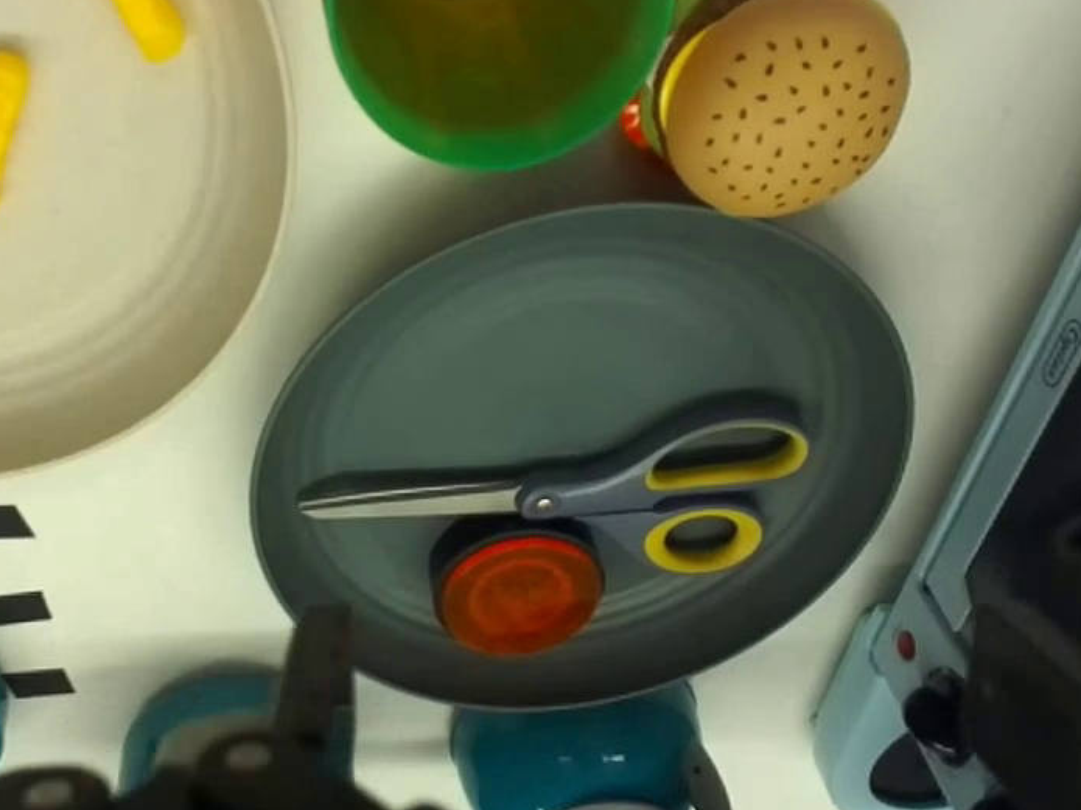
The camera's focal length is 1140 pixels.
- Wider than 20 cm? I mean the grey plate at (619,310).
1) No 2) Yes
- 2
- In this picture, how far from the camera is the toy burger at (772,100)?
1) 50.2 cm 2) 30.5 cm
- 2
- What's the z-distance of the grey plate at (619,310) from the camera?
1) 82.1 cm 2) 165.9 cm 3) 20.1 cm 4) 40.6 cm
- 4
- If you stretched a string from the toy burger at (772,100) straight to the grey plate at (619,310), how long would it be?
1) 11.1 cm 2) 5.5 cm
- 1
